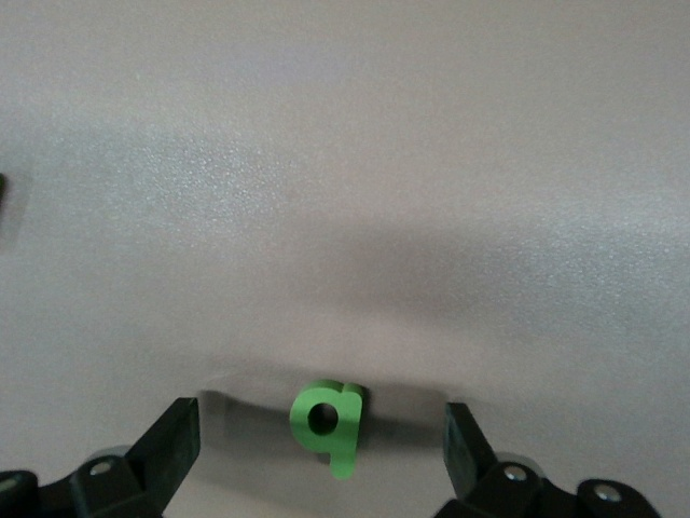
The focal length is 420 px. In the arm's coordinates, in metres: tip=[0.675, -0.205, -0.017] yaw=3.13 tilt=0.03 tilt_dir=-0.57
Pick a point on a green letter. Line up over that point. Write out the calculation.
Green letter: at (329, 416)
Where the gripper would land: (322, 421)
Offset right in the image ≈ 0.004 m
Offset up in the image ≈ 0.008 m
Image right, in the arm's axes = (cos(yaw), sin(yaw)) = (cos(3.13), sin(3.13)) = (-1.000, 0.012)
Image up, in the arm's axes = (-sin(yaw), cos(yaw)) = (-0.012, -1.000)
Move = offset right × image right + offset up × image up = 0.004 × (-1.000, 0.012) + 0.008 × (-0.012, -1.000) = (-0.004, -0.008) m
Goal = tip + move = (0.675, -0.205) + (-0.004, -0.008) = (0.671, -0.213) m
Length of the move = √((-0.004)² + (-0.008)²) = 0.009 m
Lined up before moving (within 0.02 m)? 0.009 < 0.02, so yes
